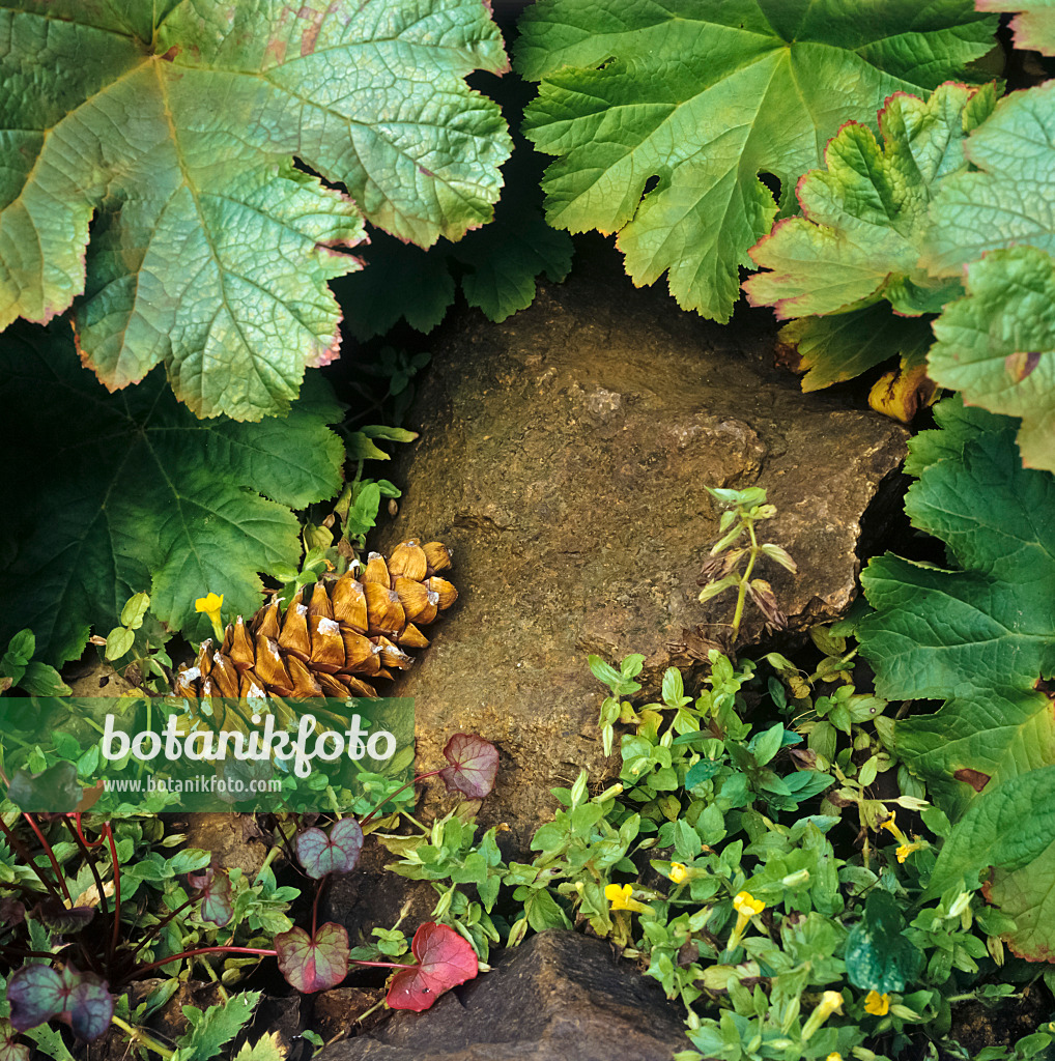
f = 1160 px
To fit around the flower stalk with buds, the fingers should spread 2in.
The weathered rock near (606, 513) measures 13in across.
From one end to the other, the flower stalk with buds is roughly 3in.
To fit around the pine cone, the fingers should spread 3in.
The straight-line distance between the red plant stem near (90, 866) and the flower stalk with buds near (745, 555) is 16in.
